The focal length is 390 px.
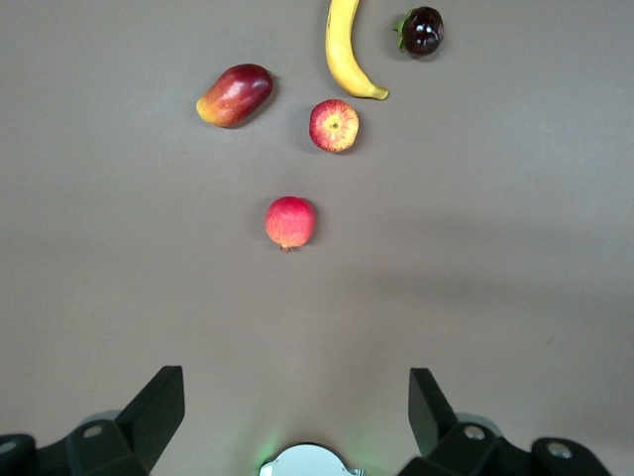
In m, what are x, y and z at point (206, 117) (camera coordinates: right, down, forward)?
(-0.170, -0.187, 0.574)

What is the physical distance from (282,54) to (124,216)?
377 millimetres

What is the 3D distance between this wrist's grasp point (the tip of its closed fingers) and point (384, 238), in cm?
48.6

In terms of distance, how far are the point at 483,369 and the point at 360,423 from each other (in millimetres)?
244

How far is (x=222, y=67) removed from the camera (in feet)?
1.947

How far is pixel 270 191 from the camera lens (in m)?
0.629

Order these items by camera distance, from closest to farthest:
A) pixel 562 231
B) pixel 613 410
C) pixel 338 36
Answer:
pixel 338 36 < pixel 562 231 < pixel 613 410

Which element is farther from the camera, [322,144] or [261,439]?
[261,439]

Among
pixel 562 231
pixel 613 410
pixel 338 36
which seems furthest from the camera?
pixel 613 410

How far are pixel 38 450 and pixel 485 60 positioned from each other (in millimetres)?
651

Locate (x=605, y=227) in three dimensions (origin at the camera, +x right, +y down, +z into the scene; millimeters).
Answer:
(452, -23, 602)

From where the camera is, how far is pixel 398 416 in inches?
27.50

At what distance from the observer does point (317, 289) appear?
2.159 ft

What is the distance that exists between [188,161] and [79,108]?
196 millimetres

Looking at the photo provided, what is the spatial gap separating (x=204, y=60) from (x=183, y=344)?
19.11 inches

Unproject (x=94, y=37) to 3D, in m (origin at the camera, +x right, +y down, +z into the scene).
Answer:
(-0.354, -0.321, 0.596)

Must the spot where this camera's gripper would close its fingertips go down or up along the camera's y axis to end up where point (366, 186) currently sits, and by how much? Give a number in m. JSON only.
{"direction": "up", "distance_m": 0.151}

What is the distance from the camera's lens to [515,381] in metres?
0.668

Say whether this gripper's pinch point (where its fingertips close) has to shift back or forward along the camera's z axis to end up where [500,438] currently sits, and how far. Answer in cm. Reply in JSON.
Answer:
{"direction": "back", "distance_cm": 5.8}

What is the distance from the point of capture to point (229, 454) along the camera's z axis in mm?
743

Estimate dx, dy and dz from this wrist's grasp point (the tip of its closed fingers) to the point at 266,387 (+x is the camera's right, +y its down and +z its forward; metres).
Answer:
(-0.088, 0.204, 0.541)

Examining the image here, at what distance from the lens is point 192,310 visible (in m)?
0.683

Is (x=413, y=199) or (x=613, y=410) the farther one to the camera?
(x=613, y=410)

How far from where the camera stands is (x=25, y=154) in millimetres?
643

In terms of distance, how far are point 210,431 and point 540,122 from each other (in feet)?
2.585

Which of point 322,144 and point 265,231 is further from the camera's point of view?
point 265,231

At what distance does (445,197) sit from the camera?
612 millimetres
